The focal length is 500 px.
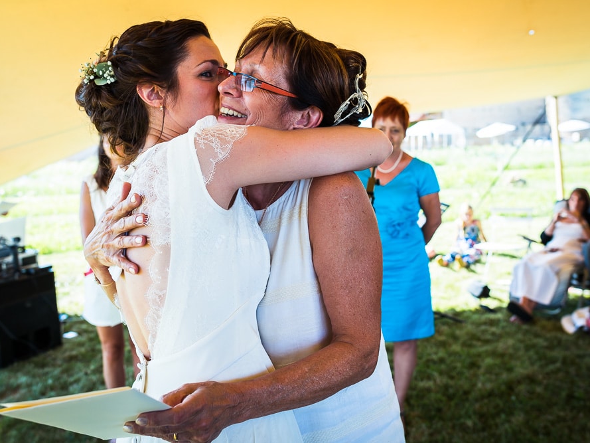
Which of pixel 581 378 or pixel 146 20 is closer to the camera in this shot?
pixel 146 20

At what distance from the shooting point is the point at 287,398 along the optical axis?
1067 millimetres

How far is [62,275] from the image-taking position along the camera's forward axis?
778 cm

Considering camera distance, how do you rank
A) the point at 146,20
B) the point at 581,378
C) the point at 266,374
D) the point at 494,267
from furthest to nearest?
the point at 494,267 > the point at 581,378 > the point at 146,20 > the point at 266,374

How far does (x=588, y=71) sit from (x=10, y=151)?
19.8 ft

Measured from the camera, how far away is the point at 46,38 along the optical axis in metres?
2.86

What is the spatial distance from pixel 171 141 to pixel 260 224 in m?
0.31

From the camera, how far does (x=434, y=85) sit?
5.44 m

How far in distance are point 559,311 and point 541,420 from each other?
259 cm

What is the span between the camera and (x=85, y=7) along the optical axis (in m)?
2.68

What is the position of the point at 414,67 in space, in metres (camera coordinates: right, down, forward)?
(1.13, -1.45, 4.73)

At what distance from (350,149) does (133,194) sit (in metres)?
0.50

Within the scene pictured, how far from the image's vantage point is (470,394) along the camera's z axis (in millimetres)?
3806

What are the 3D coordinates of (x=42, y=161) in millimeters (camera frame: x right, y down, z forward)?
(-2685, -636, 5346)

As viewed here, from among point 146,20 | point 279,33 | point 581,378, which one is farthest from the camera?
point 581,378

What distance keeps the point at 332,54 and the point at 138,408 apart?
0.94 metres

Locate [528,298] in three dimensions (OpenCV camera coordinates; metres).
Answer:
(2.56, 0.84, 5.50)

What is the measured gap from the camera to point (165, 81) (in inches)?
62.5

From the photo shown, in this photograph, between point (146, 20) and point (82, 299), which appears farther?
point (82, 299)

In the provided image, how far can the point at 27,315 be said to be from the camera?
4.90 metres

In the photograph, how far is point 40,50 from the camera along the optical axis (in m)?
2.98

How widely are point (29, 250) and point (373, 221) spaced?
16.7 feet

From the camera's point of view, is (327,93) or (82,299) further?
(82,299)
